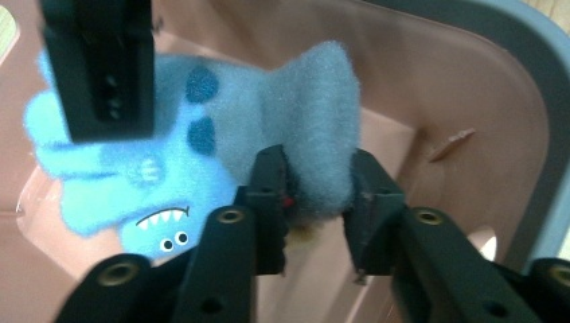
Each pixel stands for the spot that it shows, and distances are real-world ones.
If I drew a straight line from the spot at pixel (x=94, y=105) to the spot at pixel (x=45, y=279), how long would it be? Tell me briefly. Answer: They're about 6.0 inches apart.
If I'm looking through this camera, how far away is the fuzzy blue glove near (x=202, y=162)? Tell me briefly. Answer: Looks like 4.7 inches.
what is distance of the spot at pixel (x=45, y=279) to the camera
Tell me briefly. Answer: Somewhere near 6.8 inches.
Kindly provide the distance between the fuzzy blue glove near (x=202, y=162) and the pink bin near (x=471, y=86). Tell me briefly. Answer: Best guess: 4.1 inches.
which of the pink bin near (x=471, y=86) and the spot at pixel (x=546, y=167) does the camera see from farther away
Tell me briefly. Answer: I'd go with the pink bin near (x=471, y=86).
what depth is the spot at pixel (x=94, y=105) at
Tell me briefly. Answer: About 3.2 inches from the camera.
